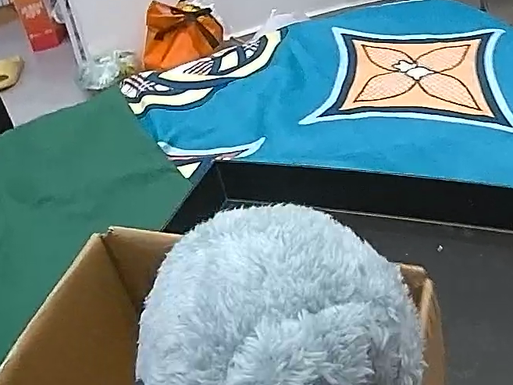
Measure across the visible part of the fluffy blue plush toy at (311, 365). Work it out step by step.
Actual size ~ 6.2 cm
Opposite edges: (136, 373), (424, 360)
Apparent size = sqrt((424 - 136)**2 + (373 - 360)**2) = 288 px
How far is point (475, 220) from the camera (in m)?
0.347
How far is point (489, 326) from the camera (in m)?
0.298
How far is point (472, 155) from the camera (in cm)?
41.4
